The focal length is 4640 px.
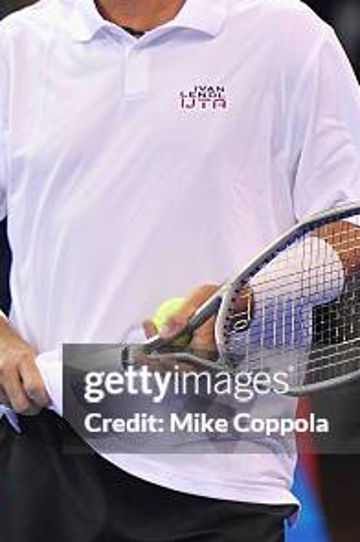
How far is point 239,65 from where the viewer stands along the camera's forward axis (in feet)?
25.8

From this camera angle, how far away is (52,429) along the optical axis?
26.2ft

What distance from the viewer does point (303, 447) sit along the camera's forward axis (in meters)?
14.1

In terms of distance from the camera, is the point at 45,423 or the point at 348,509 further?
the point at 348,509

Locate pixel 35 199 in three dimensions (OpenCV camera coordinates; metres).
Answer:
(-0.25, -0.12, 7.97)

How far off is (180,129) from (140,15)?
0.33 metres

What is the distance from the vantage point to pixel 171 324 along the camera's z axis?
7365mm

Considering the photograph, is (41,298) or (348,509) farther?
(348,509)

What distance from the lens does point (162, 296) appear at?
25.4 ft

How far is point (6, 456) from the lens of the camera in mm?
8159

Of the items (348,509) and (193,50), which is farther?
(348,509)

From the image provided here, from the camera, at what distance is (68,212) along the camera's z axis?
25.8 feet

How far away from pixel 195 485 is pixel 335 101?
0.69 meters

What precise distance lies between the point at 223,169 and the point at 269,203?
14 cm

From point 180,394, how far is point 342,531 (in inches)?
354

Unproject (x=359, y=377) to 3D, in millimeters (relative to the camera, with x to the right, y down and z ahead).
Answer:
(277, 165, 7188)

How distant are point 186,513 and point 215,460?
102mm

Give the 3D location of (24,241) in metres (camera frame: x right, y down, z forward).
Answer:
(-0.27, -0.05, 8.03)

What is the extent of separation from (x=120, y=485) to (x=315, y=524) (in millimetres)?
6074

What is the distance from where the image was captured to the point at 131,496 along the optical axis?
781cm

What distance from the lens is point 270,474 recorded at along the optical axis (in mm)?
7826
